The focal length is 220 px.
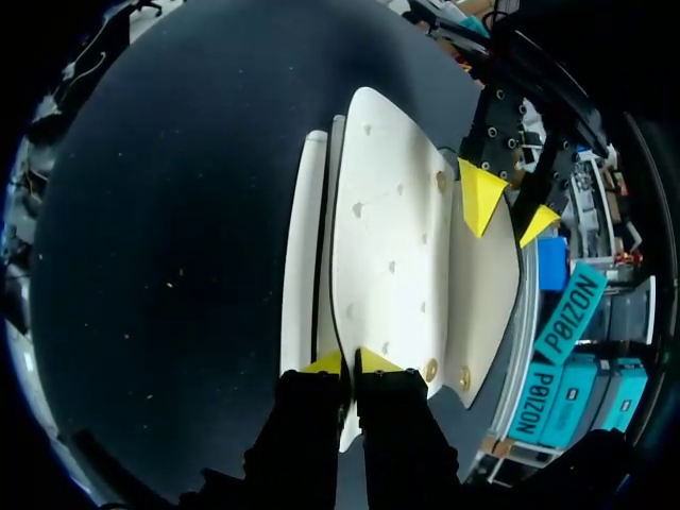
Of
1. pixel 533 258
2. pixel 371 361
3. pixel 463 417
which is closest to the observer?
pixel 371 361

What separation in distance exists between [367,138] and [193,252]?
12.0 centimetres

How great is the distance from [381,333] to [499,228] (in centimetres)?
10.0

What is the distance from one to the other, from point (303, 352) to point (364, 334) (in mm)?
49

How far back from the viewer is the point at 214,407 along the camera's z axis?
0.328 ft

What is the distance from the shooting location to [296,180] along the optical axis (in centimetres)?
14.0

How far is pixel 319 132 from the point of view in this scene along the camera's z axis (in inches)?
5.89

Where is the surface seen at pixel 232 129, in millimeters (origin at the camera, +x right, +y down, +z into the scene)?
(-80, -90, 114)

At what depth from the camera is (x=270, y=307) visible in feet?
0.420

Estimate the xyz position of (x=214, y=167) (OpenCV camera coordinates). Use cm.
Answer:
(-8.5, -5.9, 11.0)

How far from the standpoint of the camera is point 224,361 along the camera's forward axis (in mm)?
109

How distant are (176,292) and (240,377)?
0.207 ft

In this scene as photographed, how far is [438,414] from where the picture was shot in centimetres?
22.0

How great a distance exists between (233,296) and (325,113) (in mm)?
155

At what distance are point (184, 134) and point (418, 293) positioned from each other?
19.5 centimetres

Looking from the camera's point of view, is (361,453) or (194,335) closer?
(194,335)

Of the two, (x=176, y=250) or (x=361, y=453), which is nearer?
(x=176, y=250)

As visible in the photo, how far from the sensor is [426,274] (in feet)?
0.531

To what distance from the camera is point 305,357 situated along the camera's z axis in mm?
137

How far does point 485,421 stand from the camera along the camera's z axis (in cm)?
32.5

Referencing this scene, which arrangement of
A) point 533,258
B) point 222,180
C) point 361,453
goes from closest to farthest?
point 222,180 < point 361,453 < point 533,258

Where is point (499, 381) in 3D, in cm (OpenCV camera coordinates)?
(30.8, 24.6, 34.8)

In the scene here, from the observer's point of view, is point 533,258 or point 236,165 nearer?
point 236,165
